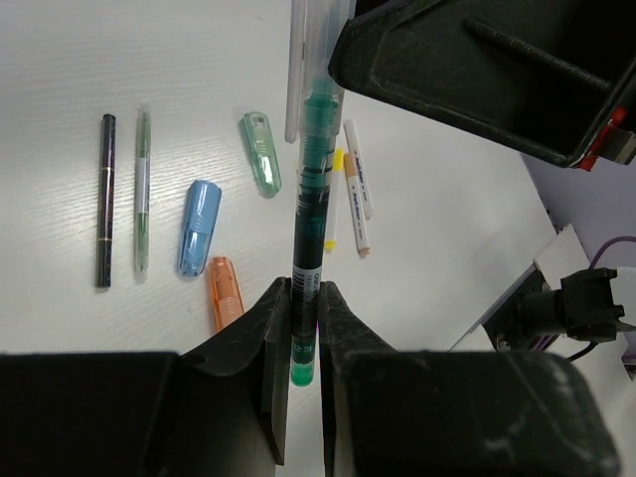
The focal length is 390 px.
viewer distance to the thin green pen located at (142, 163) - 320mm
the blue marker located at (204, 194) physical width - 24mm
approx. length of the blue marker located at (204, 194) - 84mm
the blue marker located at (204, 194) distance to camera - 337mm
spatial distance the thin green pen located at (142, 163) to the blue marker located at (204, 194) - 55mm
